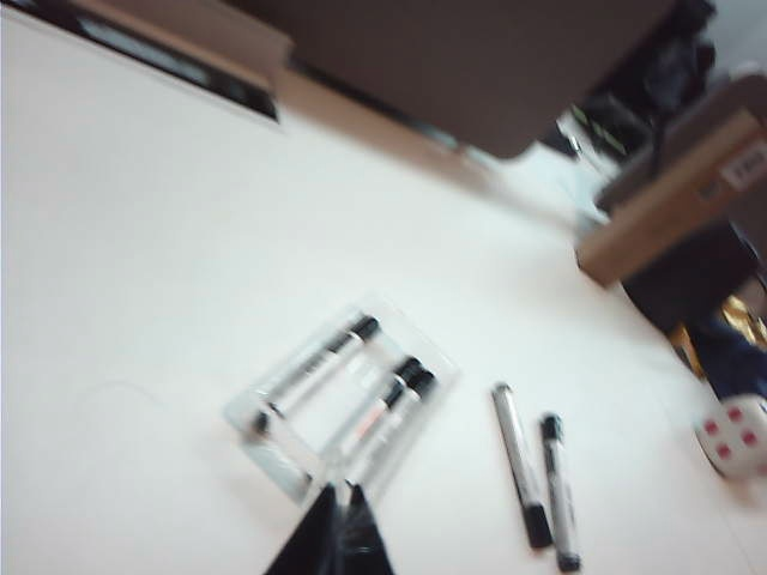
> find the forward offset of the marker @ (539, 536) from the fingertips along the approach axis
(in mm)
The marker @ (539, 536): 205 millimeters.
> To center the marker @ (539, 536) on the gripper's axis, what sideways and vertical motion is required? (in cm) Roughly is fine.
The gripper should go 12 centimeters right and 28 centimeters down.
